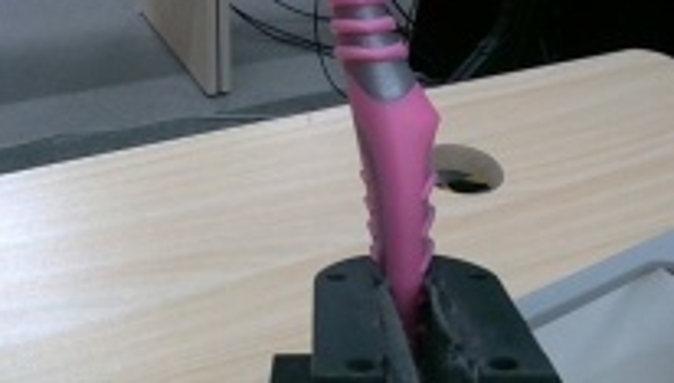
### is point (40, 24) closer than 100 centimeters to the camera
no

